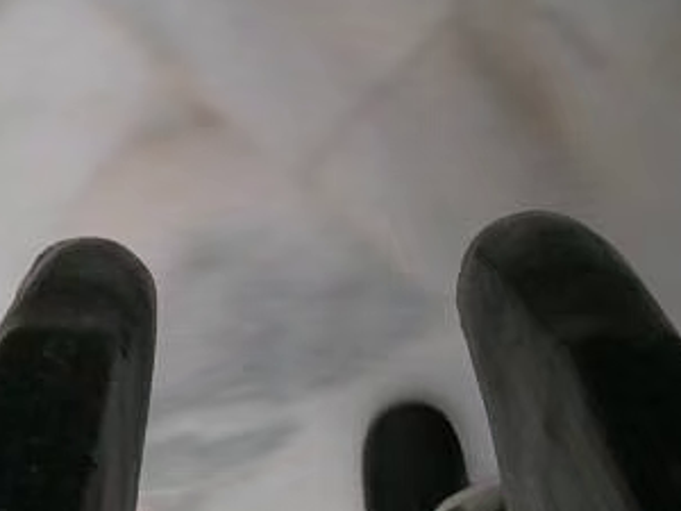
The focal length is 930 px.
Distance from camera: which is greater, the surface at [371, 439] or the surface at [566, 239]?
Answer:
the surface at [371, 439]
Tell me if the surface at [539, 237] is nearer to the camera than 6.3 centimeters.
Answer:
no
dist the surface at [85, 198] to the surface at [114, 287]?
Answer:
about 60.1 centimeters
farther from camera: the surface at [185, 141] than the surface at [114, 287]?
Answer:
yes
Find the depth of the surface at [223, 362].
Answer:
about 64.8 centimeters
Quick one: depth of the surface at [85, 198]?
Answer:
about 66.2 centimeters
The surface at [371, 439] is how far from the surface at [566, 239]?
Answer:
about 55.4 centimeters
